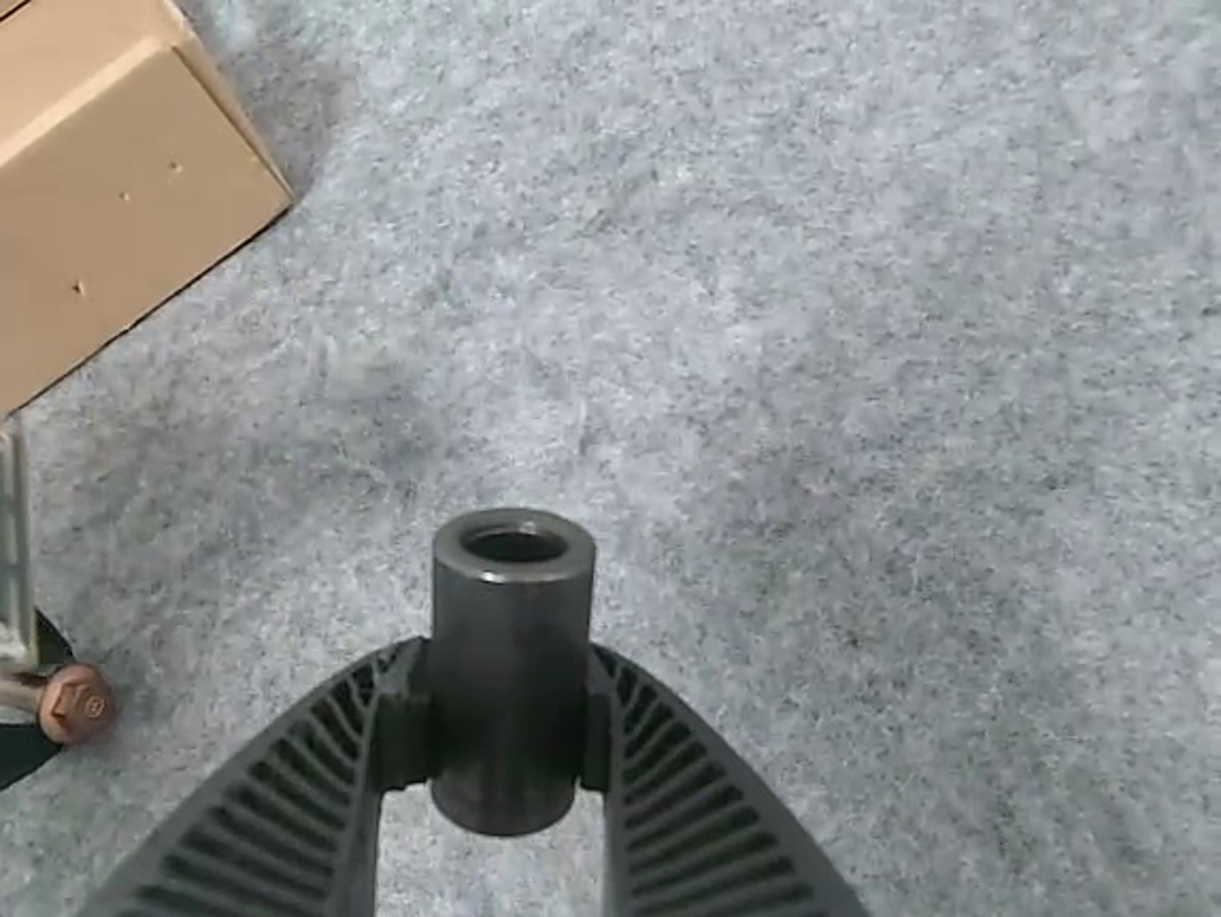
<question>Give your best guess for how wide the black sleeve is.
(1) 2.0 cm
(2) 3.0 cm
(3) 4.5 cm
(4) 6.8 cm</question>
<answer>1</answer>
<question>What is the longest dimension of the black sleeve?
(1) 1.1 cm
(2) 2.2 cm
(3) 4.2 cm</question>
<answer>3</answer>
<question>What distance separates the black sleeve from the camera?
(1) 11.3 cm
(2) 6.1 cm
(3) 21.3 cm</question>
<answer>1</answer>
